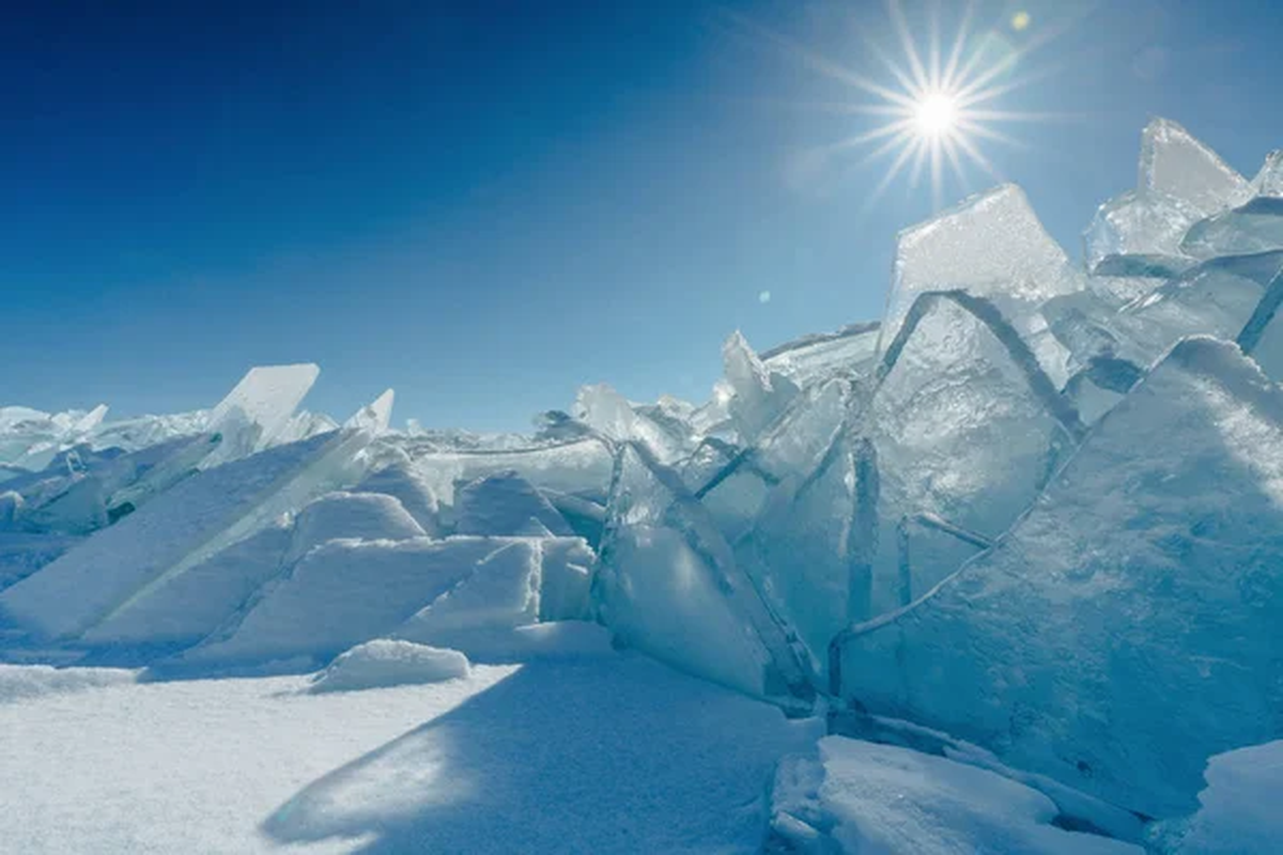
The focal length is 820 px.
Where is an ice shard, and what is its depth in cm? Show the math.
Location: (956, 439)
Edges: (905, 601), (991, 306)
Size in the image = √((991 − 905)² + (601 − 306)²) = 307 px
Physical size ≈ 75.6 cm
Depth = focal length × physical size ÷ size in the image = 820 × 75.6 ÷ 307 = 201.9 cm
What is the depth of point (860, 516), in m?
2.055
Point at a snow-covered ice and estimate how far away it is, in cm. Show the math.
Location: (390, 665)
Edges: (317, 676), (467, 659)
Size in the image = √((467 − 317)² + (676 − 659)²) = 151 px
Physical size ≈ 37.1 cm
Depth = focal length × physical size ÷ size in the image = 820 × 37.1 ÷ 151 = 201.5 cm
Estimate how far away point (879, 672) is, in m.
1.724
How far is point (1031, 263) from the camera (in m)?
3.033
